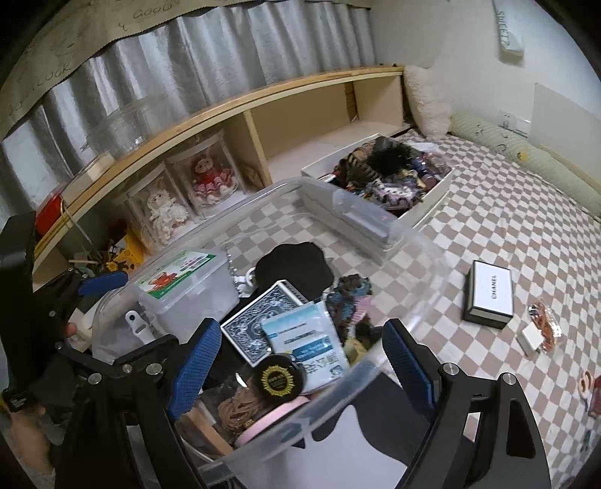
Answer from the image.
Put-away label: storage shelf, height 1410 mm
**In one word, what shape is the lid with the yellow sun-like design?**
Round

**The pale blue packet at (308, 346): less than 20 in from camera?**
yes

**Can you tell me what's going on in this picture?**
A black gripper with blue pads is held over a clear plastic bin of assorted small items on a checkered bed, beside a wooden shelf with boxed dolls.

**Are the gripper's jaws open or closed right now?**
Open

**Guess how far the point at (278, 380) is from the lens.**
The distance between the camera and the point at (278, 380) comes out to 7.3 in.

**Camera distance of the surface at (357, 180)?**
The surface at (357, 180) lies at roughly 18.1 in from the camera.

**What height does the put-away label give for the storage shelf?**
The label gives a height of 1410 mm.

**Determine whether the surface at (310, 233) is positioned at a distance of less than 10 in from the camera.**
no

